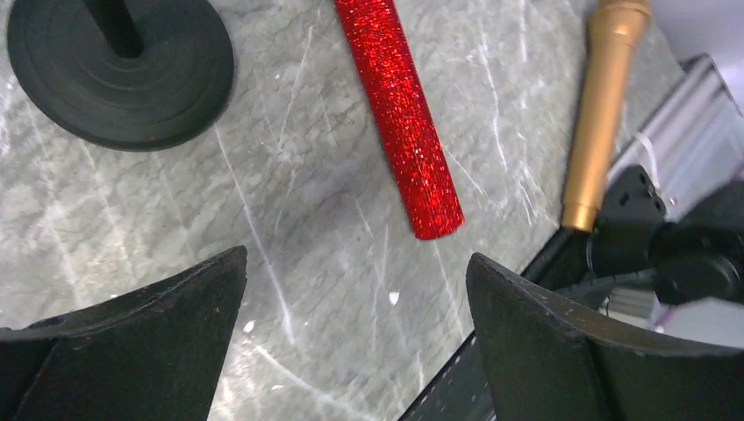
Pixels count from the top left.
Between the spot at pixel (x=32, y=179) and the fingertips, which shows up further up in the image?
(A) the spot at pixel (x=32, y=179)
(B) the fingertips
A

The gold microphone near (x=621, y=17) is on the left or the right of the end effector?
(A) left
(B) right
B

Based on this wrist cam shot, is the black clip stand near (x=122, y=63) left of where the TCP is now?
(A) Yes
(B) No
A

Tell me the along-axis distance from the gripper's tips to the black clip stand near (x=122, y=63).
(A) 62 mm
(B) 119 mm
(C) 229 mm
B

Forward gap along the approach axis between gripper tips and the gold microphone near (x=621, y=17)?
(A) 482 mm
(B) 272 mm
B

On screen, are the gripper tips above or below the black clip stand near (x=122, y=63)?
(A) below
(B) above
A

